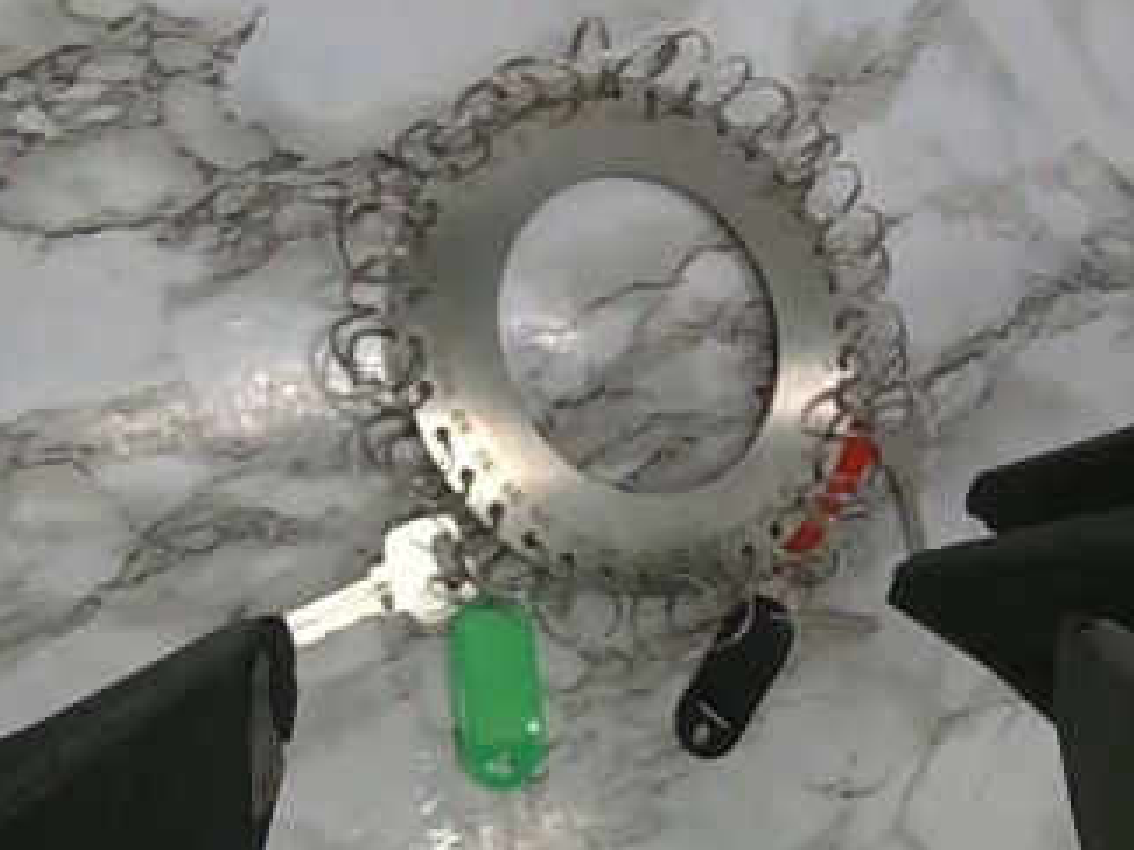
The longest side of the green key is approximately 4.7 cm.
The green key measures 2.2 cm across.
